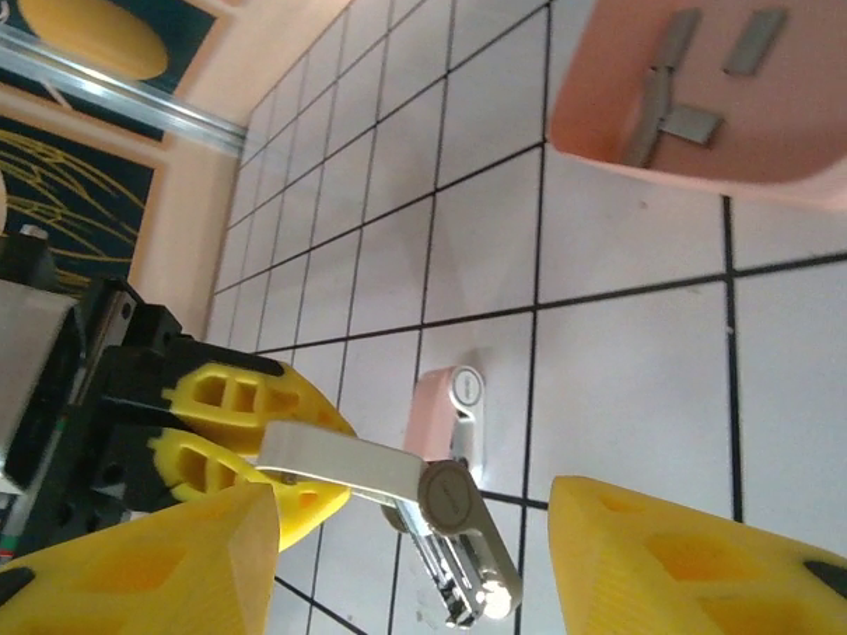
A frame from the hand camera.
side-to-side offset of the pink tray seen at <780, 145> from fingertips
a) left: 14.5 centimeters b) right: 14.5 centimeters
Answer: b
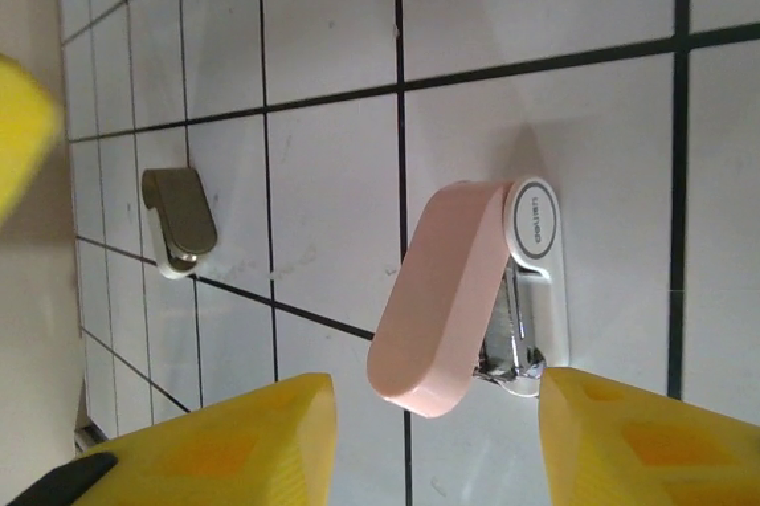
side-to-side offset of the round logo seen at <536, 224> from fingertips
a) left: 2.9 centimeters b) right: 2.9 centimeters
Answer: b
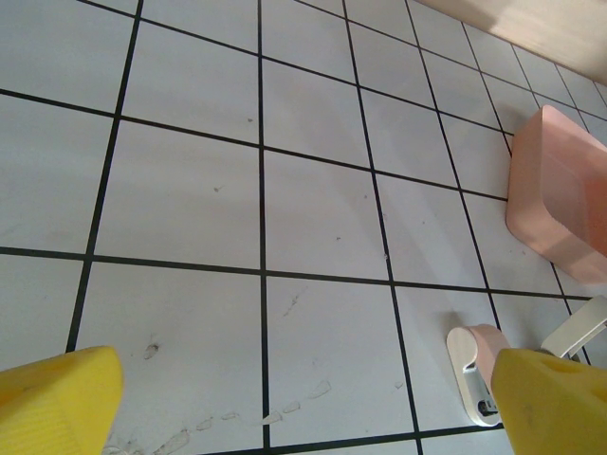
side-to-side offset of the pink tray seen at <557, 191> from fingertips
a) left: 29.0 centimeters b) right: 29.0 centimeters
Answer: b
